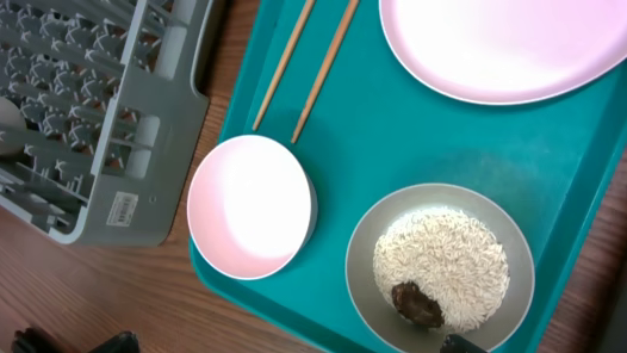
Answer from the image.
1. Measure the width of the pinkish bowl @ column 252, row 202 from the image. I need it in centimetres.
11.6 centimeters
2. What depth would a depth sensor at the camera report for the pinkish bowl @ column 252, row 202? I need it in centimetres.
36.0 centimeters
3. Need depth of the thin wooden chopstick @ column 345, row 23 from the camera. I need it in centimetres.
33.4 centimeters
